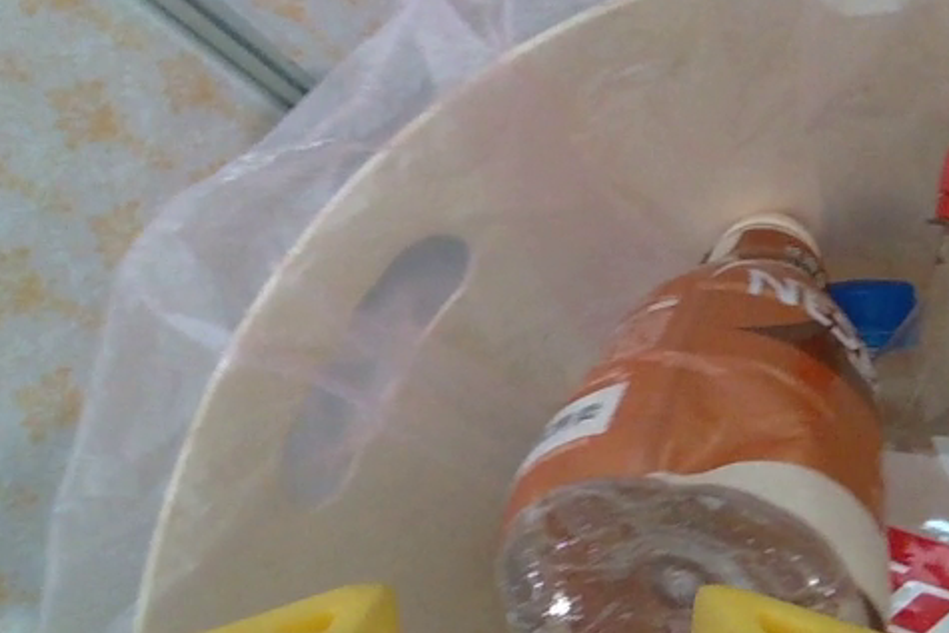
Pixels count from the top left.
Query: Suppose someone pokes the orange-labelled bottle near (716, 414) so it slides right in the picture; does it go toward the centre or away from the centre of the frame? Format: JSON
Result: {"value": "away from the centre"}
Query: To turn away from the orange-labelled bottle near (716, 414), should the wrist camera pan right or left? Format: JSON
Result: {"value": "left"}
